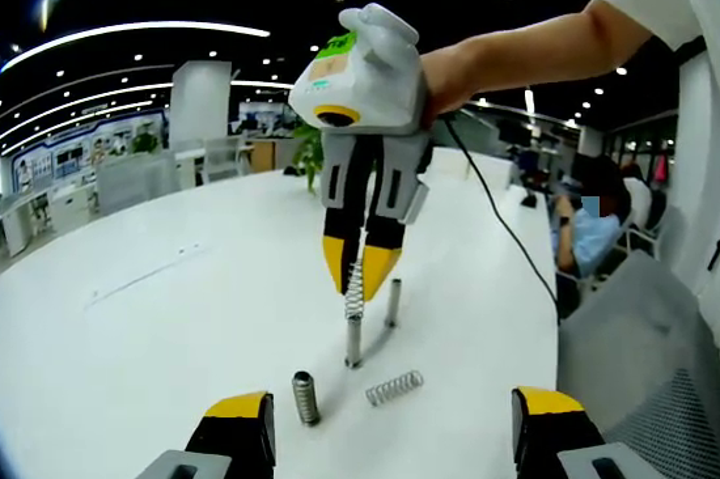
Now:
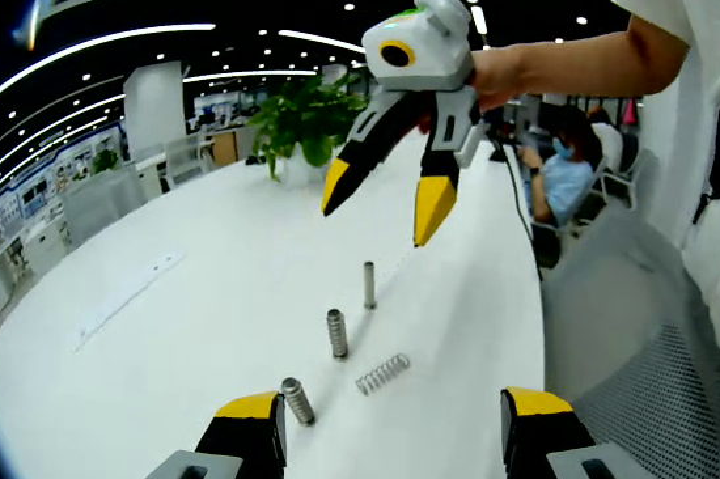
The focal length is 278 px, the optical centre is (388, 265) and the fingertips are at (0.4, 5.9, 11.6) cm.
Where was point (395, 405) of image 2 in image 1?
[404, 419]
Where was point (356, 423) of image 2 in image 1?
[362, 432]
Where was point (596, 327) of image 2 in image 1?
[608, 370]
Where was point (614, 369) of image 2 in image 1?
[626, 412]
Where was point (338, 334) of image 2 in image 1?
[355, 341]
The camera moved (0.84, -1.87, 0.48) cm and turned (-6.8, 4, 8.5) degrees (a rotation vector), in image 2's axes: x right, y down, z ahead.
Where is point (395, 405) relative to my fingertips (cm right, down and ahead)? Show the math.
In image 1: (404, 419)
Lens distortion: too large to triangulate
Depth by eye ≈ 22.1 cm
Right of the camera ≈ 0.6 cm
Down from the camera ≈ 12.3 cm
From the fingertips = (right, down, depth) − fingertips = (0.6, 12.3, 22.1) − (0.4, 5.9, 11.6) = (0.2, 6.4, 10.5) cm
Between the fingers? no
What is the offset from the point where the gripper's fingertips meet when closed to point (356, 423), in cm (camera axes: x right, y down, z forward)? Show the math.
In image 1: (362, 432)
Lens distortion: large, but it has little effect on this depth
Corrected for the turn = (362, 432) rotated by (6.8, -4, -8.5) degrees = (366, 394)
Shift in y = 394 − 423 = -29 px
Pixels from centre = 394 − 265 = 129 px
Depth = (focal length × move down − pixels from centre × move ahead) ÷ shift = (278 × (-1.87) − 129 × 0.48) ÷ (-29) = (-519.86 − 61.92) ÷ (-29) = -581.78 ÷ (-29) = 20.1 cm
Right of the camera ≈ -2.6 cm
Down from the camera ≈ 13.0 cm
From the fingertips = (right, down, depth) − fingertips = (-2.6, 13.0, 20.1) − (0.4, 5.9, 11.6) = (-3.0, 7.1, 8.5) cm
Between the fingers? no
